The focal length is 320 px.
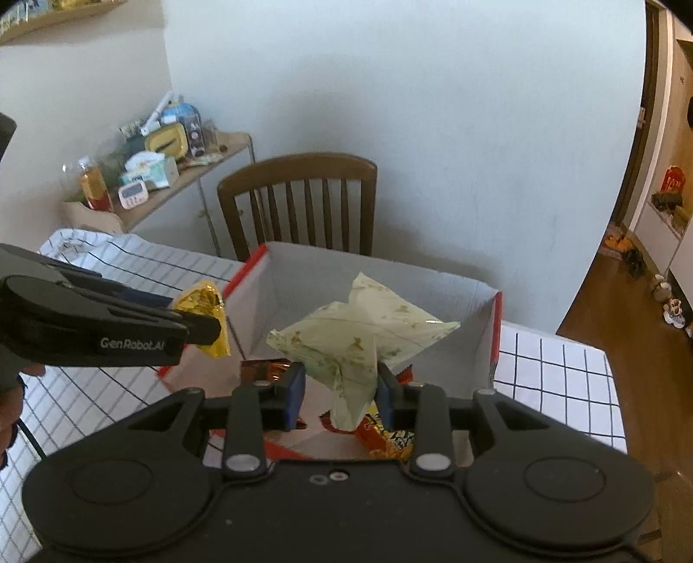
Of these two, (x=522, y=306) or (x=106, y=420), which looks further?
(x=522, y=306)

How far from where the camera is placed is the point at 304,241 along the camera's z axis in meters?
1.036

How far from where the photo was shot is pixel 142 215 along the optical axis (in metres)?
0.674

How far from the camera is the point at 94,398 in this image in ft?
1.107

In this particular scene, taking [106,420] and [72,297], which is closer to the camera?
[72,297]

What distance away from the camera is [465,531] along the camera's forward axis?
39 millimetres

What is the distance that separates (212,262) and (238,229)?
39.4 centimetres

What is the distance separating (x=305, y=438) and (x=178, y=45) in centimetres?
132.9

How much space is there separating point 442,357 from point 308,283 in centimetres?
19.0

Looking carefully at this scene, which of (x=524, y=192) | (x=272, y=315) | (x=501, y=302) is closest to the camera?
(x=501, y=302)

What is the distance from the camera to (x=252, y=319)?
1.269 feet

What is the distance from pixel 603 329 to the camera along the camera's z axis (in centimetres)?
133.7

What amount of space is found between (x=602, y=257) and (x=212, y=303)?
100.92 inches

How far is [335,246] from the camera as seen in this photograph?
3.464 ft

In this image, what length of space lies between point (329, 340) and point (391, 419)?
0.178 feet

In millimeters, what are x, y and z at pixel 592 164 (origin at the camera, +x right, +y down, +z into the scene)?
(775, -403, 703)

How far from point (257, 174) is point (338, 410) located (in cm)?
82.8

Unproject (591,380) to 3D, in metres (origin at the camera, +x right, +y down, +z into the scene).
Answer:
(0.338, 0.114, 0.325)

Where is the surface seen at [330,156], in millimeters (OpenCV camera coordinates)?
(-28, -386, 842)

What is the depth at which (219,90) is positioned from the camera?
936mm

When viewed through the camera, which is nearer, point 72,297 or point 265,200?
point 72,297

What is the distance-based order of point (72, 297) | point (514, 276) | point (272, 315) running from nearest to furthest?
point (72, 297) < point (272, 315) < point (514, 276)

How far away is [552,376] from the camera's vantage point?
1.114 feet
